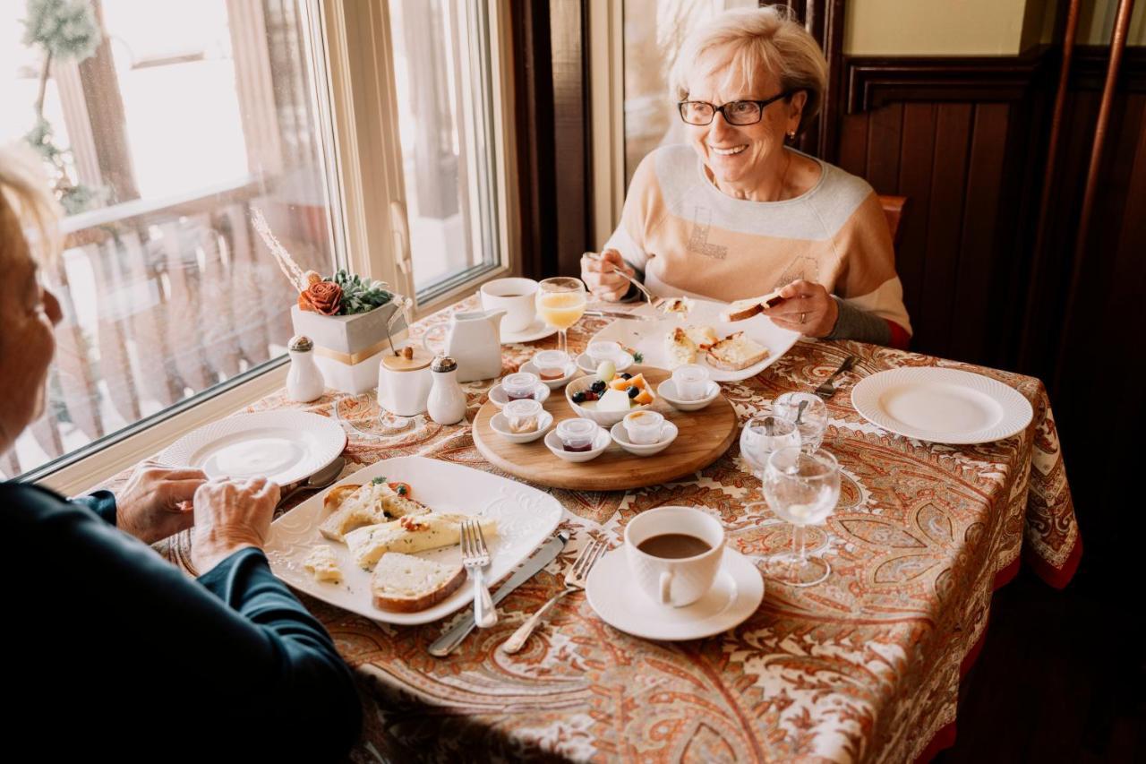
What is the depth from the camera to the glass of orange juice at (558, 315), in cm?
186.8
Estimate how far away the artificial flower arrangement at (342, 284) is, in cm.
180.4
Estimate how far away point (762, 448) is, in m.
1.444
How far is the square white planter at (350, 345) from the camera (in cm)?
177.9
